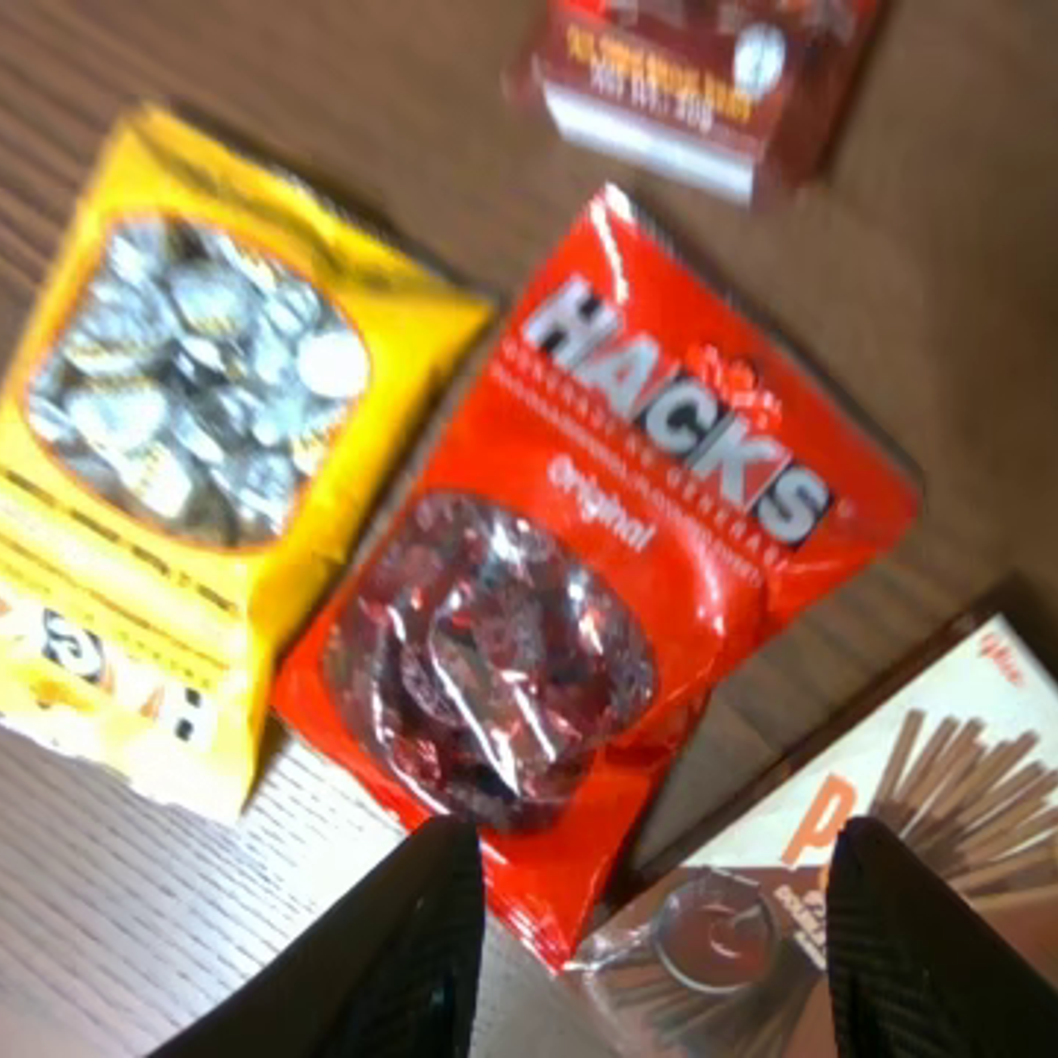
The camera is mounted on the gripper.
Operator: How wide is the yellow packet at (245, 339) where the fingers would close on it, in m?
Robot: 0.102 meters
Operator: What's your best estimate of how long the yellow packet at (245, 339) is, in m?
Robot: 0.171 meters
